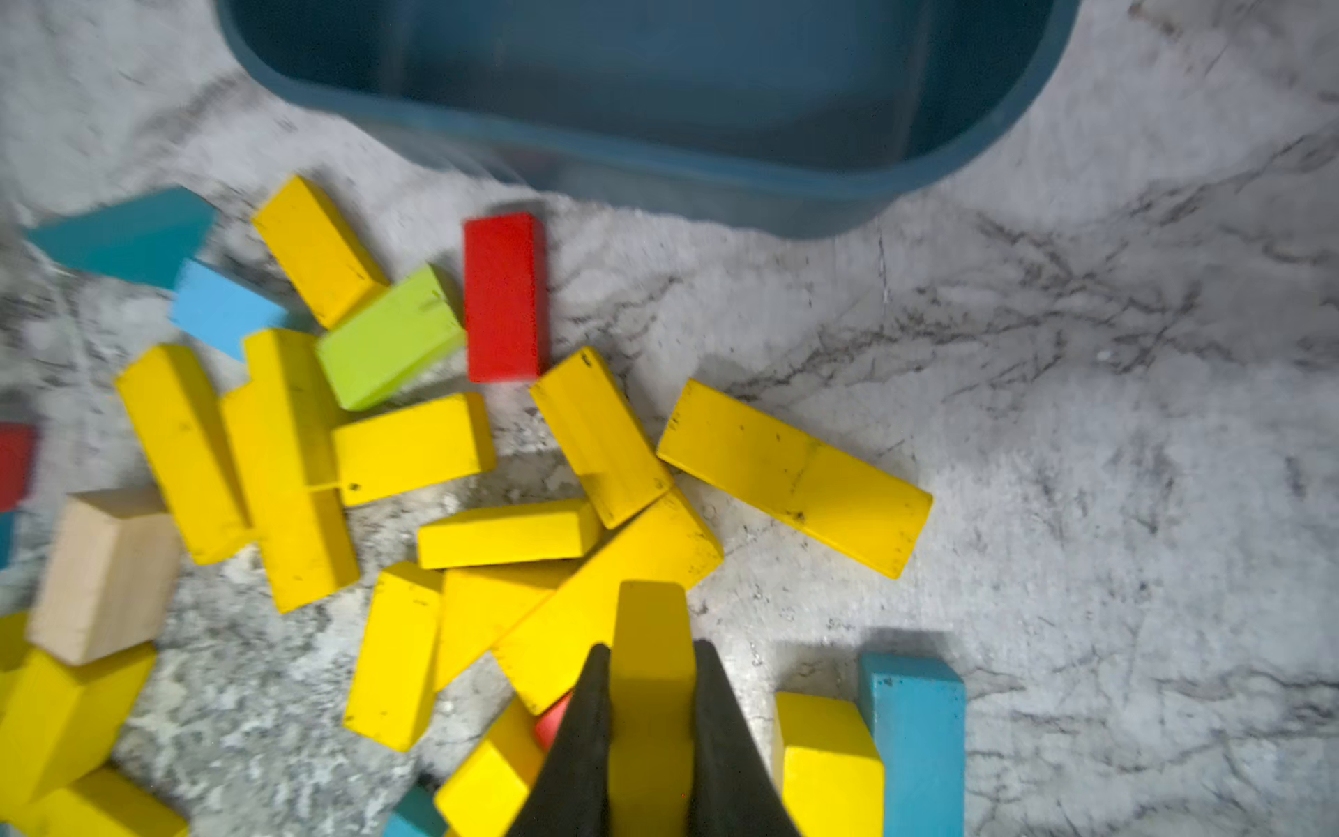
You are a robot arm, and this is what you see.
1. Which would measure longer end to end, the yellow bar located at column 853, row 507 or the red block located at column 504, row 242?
the yellow bar
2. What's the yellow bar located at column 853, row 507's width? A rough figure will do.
3 centimetres
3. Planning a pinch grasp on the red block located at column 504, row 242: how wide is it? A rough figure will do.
3 centimetres
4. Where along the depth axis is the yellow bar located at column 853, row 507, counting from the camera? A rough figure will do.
16 centimetres
